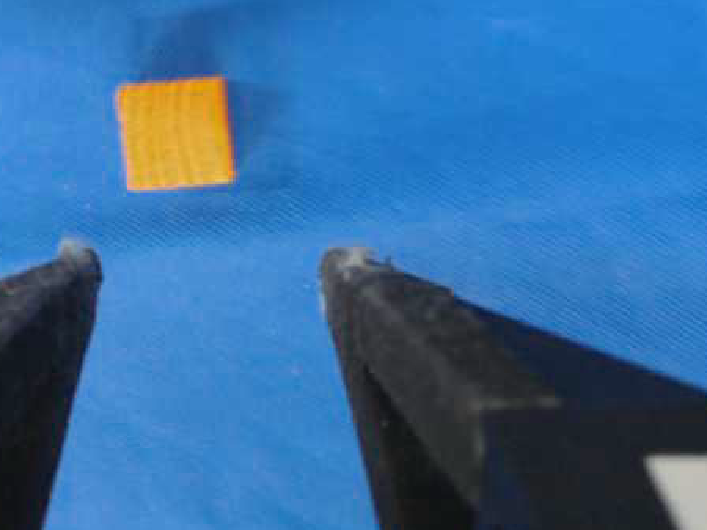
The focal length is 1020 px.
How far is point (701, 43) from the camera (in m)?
0.257
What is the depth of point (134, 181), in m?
0.238
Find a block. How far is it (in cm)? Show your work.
Location: (173, 120)
Opposite edges: (169, 80), (181, 188)
Span in the image = √((181 - 169)² + (188 - 80)²) = 109 px
Real span ≈ 2.5 cm
Distance = focal length × real span / span in the image = 1020 × 2.5 / 109 = 23.4 cm
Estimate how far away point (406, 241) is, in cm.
26.6
